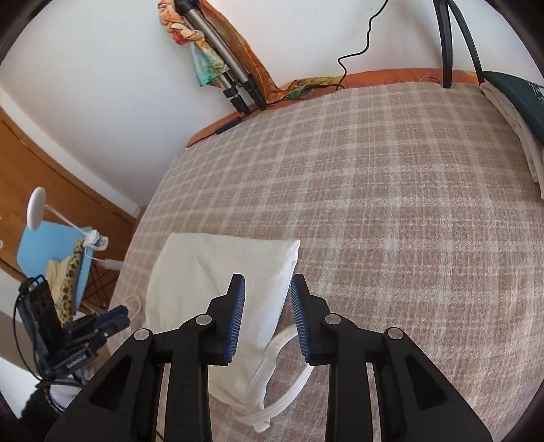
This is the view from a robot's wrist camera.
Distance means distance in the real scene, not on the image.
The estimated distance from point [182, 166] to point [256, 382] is 18.8 inches.
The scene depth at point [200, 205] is 12.4 inches.
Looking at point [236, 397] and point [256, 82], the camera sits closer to point [236, 397].
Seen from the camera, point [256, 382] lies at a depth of 5.2 inches.
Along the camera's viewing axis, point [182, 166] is 18.5 inches out.
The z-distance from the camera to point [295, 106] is 12.6 inches.
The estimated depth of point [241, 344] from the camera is 6.4 inches.
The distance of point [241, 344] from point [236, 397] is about 2.1 inches.
